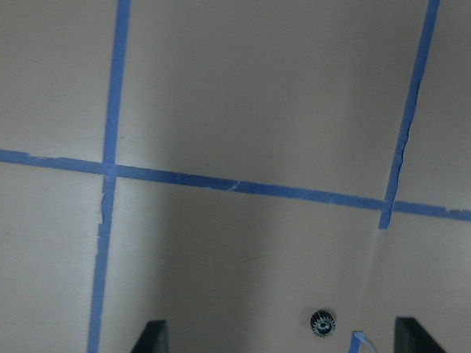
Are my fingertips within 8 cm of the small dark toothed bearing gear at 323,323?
no
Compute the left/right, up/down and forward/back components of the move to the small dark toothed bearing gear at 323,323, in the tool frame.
right by 5.5 cm; down by 8.5 cm; forward by 17.8 cm
